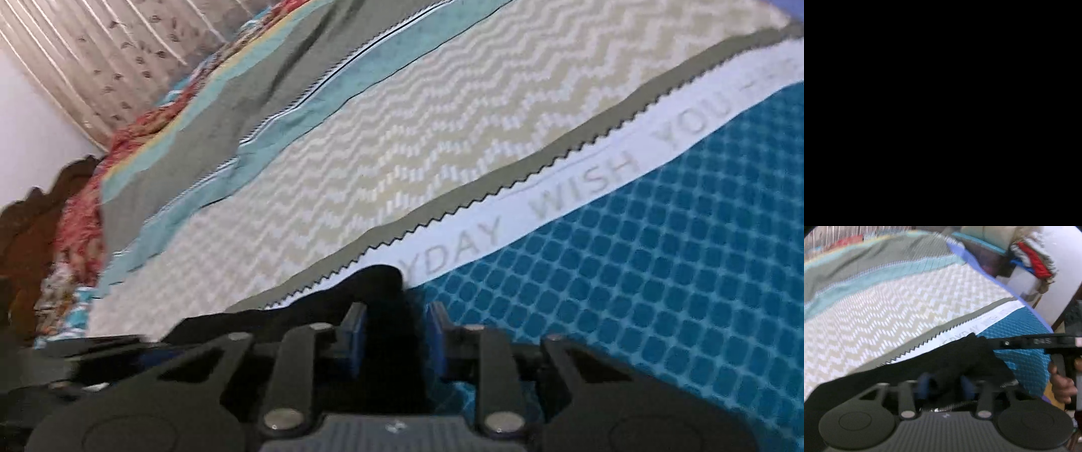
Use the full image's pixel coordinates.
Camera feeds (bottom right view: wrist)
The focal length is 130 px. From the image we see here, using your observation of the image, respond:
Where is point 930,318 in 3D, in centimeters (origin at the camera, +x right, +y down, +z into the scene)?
(-3.3, -5.6, 27.3)

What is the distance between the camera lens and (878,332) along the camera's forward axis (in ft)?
0.755

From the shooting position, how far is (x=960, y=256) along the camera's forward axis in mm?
503

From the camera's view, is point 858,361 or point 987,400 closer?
point 987,400

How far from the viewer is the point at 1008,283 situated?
0.518 meters

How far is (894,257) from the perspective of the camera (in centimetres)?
38.7

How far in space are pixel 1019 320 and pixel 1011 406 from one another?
0.355m

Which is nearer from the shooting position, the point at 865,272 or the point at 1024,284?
the point at 865,272

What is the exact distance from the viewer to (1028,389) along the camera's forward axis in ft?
0.689

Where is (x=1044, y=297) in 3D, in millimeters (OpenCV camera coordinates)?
(1072, -510, 1022)

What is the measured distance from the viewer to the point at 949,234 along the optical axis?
55.4 centimetres

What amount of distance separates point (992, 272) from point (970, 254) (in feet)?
0.485

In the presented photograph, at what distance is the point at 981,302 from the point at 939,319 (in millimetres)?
153

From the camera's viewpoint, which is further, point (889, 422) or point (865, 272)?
point (865, 272)

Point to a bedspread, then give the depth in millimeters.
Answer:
(891, 309), 275 millimeters

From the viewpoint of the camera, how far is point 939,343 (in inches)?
9.29

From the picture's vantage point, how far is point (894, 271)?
380mm

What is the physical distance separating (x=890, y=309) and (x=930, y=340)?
13.0 centimetres
